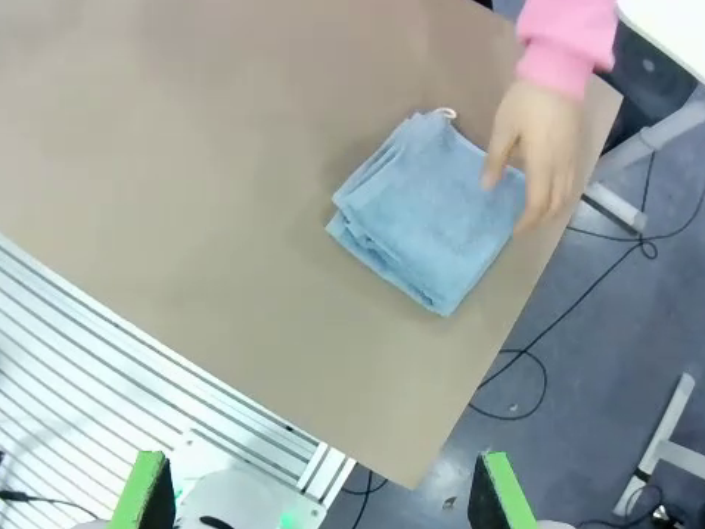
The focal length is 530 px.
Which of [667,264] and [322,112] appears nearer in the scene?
[322,112]

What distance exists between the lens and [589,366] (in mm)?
1517

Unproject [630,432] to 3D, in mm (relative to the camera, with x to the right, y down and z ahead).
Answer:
(899, 519, 1495)

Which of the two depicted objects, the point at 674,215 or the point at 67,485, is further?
the point at 674,215

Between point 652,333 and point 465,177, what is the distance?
1.29 m

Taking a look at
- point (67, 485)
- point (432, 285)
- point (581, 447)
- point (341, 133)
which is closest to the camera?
point (432, 285)

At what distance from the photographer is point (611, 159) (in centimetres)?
127.8

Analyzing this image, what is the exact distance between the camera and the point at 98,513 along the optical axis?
2.377 ft

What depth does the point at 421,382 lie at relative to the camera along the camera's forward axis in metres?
0.62

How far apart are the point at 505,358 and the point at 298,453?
946 millimetres

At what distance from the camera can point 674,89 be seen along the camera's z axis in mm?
1153

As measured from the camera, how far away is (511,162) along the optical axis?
0.65 m

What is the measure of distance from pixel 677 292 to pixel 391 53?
139.1cm

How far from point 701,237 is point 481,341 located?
4.601 feet

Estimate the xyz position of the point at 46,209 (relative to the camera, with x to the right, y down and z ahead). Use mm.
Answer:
(-404, -80, 628)

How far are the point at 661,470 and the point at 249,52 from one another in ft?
5.62

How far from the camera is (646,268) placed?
60.75 inches

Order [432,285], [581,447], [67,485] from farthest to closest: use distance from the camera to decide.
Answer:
[581,447] > [67,485] > [432,285]

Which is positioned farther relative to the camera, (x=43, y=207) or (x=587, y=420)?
(x=587, y=420)

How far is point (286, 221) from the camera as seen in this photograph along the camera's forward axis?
2.069ft

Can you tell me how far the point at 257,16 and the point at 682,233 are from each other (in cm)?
153.1

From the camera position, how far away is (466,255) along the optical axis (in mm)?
590

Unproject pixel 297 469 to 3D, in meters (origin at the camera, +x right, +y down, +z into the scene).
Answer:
(-0.079, 0.298, 0.736)
